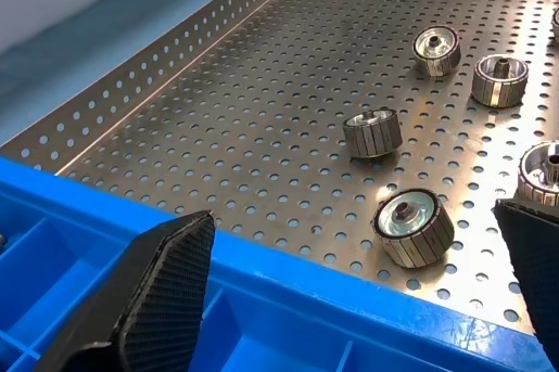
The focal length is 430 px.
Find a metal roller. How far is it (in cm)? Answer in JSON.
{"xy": [414, 228], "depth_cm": 20.7}
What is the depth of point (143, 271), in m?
0.07
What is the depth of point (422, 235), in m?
0.20
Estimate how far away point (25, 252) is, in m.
0.22
